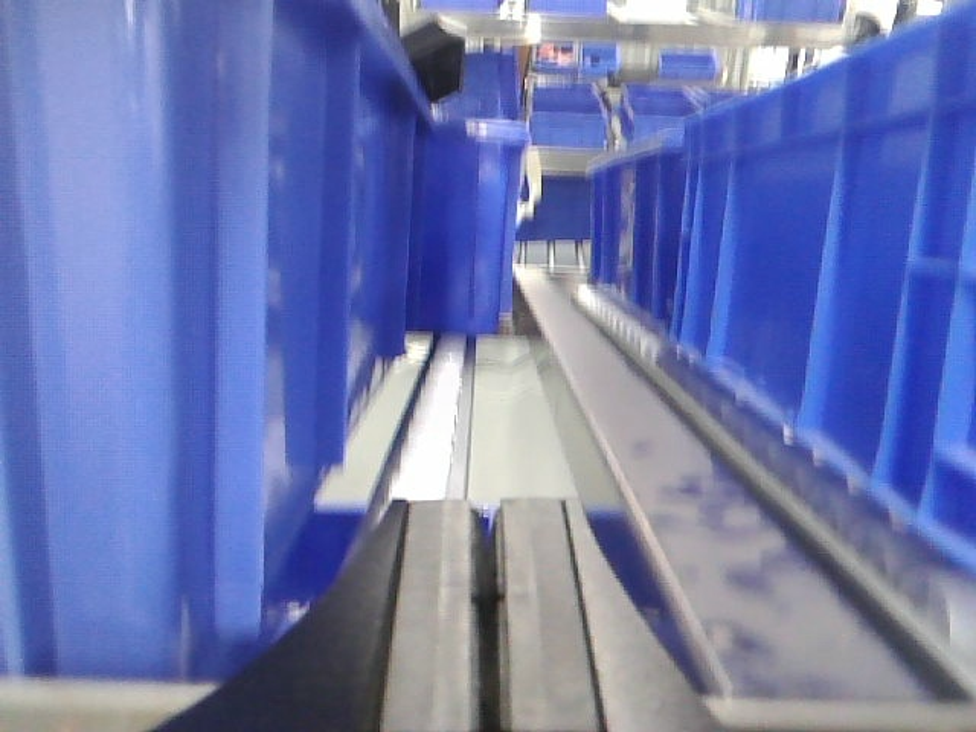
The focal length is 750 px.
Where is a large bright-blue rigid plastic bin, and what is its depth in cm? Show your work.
Pixel: (468, 171)
Edges: (456, 332), (475, 119)
Apparent span = sqrt((475 - 456)^2 + (332 - 119)^2) = 214 px
Physical span: about 18.2 cm
Depth = focal length * physical span / apparent span = 750 * 18.2 / 214 = 63.8 cm
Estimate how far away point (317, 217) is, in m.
0.249
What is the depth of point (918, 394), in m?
0.261
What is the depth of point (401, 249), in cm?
50.6
